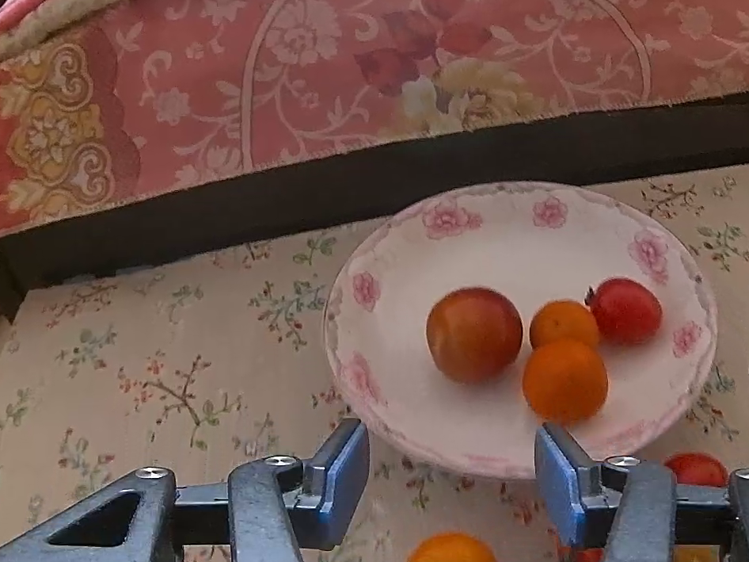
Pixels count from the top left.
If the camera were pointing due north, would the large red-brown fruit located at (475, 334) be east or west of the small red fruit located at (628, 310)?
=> west
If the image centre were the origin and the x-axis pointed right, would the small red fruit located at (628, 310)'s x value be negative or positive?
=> positive
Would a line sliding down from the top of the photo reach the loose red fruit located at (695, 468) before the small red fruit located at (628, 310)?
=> no
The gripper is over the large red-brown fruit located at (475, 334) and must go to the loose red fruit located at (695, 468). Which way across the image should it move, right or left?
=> right
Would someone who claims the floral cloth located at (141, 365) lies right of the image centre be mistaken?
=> yes
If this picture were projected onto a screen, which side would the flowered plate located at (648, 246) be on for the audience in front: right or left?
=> right
